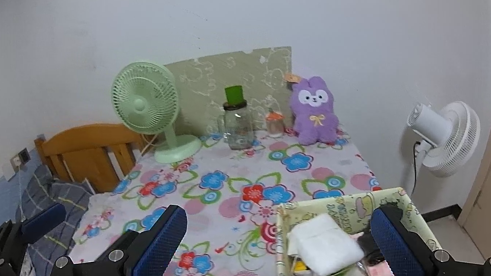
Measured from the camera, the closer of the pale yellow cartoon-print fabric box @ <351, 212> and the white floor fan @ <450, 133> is the pale yellow cartoon-print fabric box.
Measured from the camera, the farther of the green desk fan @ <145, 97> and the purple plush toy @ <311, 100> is the purple plush toy.
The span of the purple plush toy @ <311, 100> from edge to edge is 12.3 cm.
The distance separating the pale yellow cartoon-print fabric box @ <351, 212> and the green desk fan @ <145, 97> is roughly 54.9 cm.
